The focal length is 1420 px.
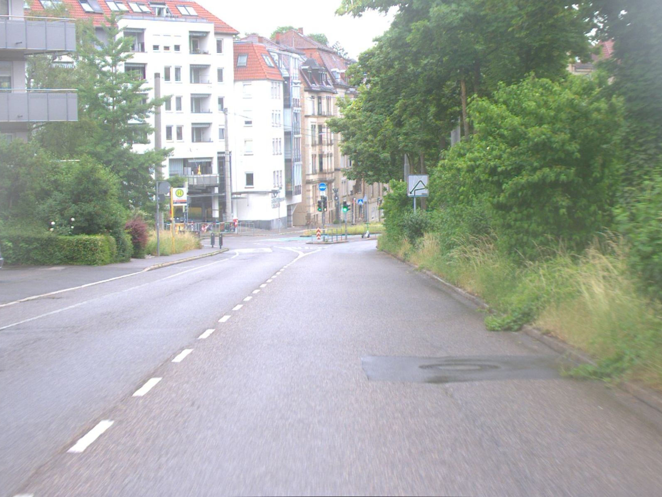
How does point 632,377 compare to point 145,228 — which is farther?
point 145,228

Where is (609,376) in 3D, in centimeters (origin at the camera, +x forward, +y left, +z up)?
(1329, -261, -119)

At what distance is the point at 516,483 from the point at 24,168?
46.9 meters

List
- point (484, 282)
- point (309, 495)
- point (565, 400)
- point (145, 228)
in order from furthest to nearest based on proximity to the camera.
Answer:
point (145, 228) → point (484, 282) → point (565, 400) → point (309, 495)

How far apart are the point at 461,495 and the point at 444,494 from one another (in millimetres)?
102

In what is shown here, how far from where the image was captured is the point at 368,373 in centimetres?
1420

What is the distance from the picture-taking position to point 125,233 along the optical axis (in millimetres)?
54315

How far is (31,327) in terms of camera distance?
21.0 m

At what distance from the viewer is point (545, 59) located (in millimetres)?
26856

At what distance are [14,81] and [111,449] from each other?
50.5 meters

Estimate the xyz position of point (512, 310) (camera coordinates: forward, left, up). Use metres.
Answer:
(21.78, -2.79, -0.94)

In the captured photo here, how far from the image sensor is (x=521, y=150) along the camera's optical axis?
22.4m

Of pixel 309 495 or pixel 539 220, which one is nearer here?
pixel 309 495

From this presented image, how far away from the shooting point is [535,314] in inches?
768

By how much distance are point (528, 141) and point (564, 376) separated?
1041 centimetres

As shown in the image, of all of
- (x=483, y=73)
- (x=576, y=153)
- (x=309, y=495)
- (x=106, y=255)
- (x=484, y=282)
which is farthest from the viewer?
(x=106, y=255)

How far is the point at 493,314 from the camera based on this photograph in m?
22.1

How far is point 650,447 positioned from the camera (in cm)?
949

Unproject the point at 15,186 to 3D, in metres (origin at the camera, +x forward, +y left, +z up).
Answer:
(52.22, 11.62, 2.26)

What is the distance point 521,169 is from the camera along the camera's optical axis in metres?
22.8

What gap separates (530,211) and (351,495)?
16.0 meters

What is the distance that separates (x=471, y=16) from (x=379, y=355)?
1052 centimetres

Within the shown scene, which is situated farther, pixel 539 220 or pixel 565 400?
pixel 539 220
